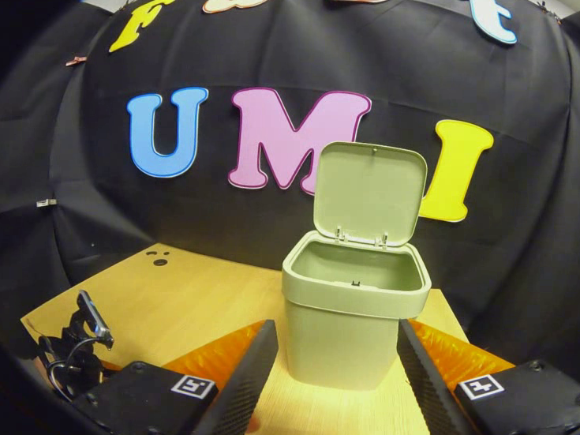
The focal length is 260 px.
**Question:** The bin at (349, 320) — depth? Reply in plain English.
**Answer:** 29.5 centimetres, roughly.

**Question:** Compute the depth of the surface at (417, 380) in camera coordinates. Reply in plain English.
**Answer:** Its depth is about 8.2 centimetres.

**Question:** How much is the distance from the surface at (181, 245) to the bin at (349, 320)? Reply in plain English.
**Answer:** I'd say 79.2 centimetres.

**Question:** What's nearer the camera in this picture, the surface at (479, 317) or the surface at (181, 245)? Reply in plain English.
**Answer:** Looks like the surface at (479, 317).

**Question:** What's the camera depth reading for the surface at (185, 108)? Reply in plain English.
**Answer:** Estimated at 61.2 centimetres.

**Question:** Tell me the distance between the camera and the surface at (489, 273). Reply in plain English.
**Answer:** It's 59.4 centimetres away.

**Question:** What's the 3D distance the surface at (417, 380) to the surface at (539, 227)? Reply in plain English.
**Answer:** Estimated: 75.3 centimetres.

